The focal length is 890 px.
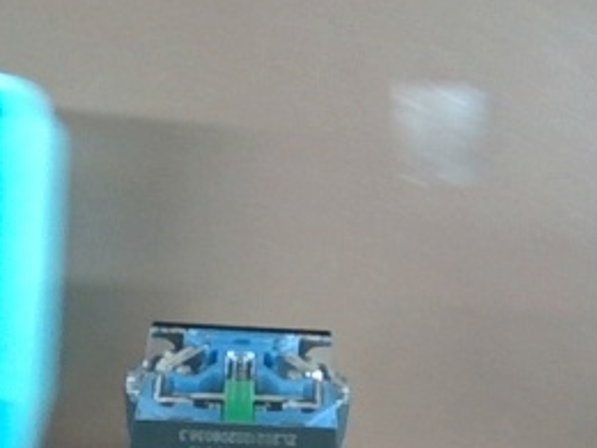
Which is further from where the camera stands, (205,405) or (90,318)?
(90,318)

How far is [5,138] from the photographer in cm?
27.6

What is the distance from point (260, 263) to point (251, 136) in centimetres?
3.9

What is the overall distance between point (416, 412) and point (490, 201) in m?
0.074

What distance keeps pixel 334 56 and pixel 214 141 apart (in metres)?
0.045

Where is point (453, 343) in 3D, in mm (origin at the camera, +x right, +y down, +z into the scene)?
(52, 40, 295)

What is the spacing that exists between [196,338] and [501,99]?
0.164m

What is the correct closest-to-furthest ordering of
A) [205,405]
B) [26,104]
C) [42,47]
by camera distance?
[205,405] < [26,104] < [42,47]

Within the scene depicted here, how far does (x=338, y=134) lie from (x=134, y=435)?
167mm

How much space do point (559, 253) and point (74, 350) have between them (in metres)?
0.161

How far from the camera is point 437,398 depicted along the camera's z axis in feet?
0.971

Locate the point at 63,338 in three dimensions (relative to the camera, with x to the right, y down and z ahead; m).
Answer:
(-0.076, 0.037, 0.284)

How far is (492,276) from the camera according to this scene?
294 millimetres

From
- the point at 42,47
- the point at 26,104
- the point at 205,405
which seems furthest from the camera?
the point at 42,47

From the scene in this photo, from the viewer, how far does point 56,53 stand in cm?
27.6

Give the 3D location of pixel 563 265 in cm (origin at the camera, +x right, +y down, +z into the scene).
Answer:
(8.8, 1.4, 29.5)

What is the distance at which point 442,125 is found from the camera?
0.288m

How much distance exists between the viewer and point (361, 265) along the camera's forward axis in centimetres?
29.0

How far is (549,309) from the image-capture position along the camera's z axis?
0.973 feet

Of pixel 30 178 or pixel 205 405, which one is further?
pixel 30 178

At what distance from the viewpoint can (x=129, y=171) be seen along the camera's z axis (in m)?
0.281

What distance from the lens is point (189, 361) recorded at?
0.504ft
